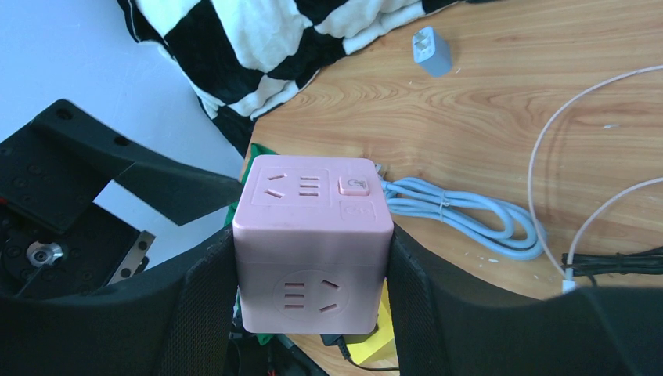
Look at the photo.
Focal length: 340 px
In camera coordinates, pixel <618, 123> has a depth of 0.28 metres.
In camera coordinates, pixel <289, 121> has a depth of 0.61 metres.
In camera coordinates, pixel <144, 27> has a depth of 0.55 metres.
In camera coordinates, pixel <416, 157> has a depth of 0.41 metres.
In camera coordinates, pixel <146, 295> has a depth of 0.07 metres.
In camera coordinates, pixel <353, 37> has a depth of 0.50 metres.
